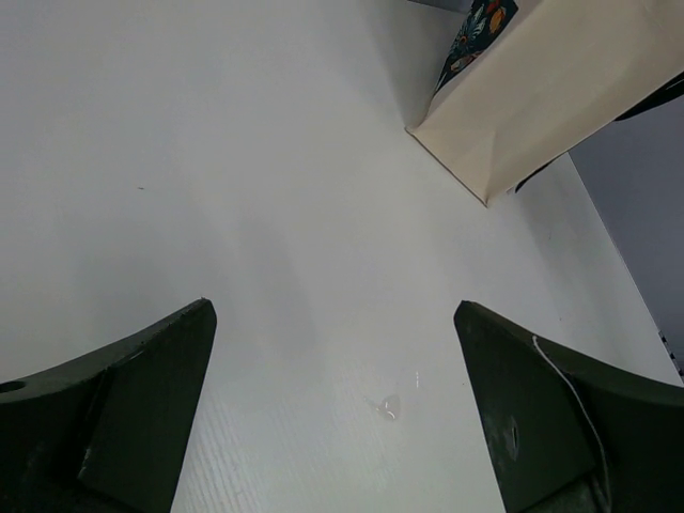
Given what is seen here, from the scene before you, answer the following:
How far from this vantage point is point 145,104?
35.2 cm

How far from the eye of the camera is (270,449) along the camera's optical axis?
30.7cm

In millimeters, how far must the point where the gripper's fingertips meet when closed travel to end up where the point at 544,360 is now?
74

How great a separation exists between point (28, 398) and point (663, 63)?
20.17 inches

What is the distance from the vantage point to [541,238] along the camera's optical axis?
0.587 metres

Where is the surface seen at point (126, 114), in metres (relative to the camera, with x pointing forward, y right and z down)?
(0.340, -0.179, -0.120)

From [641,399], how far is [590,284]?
24.89 inches

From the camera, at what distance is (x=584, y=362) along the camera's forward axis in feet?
0.300

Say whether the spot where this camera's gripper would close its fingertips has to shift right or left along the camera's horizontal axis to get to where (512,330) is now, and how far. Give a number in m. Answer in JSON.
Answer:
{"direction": "right", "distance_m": 0.048}

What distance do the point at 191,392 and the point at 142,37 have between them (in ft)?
1.218

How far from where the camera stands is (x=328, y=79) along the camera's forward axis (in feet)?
1.564

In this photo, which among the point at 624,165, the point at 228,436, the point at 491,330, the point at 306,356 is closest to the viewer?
the point at 491,330

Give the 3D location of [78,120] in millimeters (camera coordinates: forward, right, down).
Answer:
(319, -205, -108)

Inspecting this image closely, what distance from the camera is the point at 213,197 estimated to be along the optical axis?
35.4 cm

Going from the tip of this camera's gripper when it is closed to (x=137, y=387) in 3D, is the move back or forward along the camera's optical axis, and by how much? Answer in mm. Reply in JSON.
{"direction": "back", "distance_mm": 57}

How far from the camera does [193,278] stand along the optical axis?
1.057 feet

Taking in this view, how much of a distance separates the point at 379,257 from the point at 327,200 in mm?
78

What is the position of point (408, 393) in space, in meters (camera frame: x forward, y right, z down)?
(0.385, 0.060, 0.124)

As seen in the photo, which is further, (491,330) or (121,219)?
(121,219)

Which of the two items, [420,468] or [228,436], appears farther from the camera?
[420,468]

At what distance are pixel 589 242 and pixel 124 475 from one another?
717 millimetres

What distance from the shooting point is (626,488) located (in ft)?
0.220

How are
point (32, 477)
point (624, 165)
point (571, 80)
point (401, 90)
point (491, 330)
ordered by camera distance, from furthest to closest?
point (624, 165)
point (401, 90)
point (571, 80)
point (491, 330)
point (32, 477)

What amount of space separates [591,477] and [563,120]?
0.457 m

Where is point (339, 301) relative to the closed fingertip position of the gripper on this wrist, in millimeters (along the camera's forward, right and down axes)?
(232, -2, 19)

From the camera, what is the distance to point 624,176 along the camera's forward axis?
73.2cm

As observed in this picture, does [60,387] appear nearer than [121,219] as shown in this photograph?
Yes
